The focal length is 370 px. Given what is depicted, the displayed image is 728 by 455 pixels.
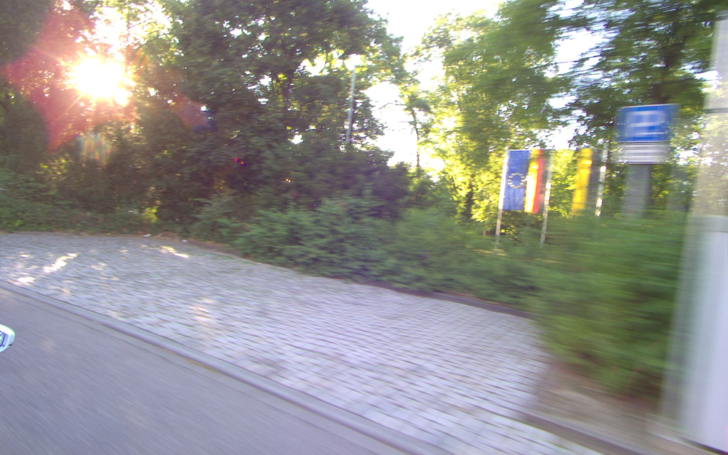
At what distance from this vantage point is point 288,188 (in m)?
11.7

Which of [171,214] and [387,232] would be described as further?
[171,214]

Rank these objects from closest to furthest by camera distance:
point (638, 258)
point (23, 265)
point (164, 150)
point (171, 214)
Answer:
point (638, 258) → point (23, 265) → point (171, 214) → point (164, 150)

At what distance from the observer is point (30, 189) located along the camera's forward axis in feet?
41.4

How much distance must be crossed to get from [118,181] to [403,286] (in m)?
11.5

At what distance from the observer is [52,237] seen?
11651mm

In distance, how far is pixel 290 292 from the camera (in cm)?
735

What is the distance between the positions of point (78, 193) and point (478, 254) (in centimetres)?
1363

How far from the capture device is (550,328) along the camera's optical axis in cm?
515

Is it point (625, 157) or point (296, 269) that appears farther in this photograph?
point (296, 269)

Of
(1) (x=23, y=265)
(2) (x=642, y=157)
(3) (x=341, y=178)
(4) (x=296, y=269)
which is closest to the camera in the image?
(2) (x=642, y=157)

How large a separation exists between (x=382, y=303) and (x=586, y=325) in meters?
3.68

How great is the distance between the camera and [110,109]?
42.9ft

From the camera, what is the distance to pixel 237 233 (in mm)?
12919

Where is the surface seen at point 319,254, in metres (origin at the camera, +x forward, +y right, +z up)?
(9.47, -1.16, -0.41)

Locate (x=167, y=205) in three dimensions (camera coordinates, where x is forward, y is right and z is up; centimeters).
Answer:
(1574, -836, 131)

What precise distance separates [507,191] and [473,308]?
70.1 ft

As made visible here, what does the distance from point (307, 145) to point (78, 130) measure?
835 cm

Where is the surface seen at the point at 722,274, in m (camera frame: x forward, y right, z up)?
(2.77, 2.64, -0.26)

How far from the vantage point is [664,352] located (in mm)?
3479

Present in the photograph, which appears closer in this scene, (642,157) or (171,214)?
(642,157)

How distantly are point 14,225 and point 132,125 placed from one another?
5800mm

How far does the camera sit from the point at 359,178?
10137mm
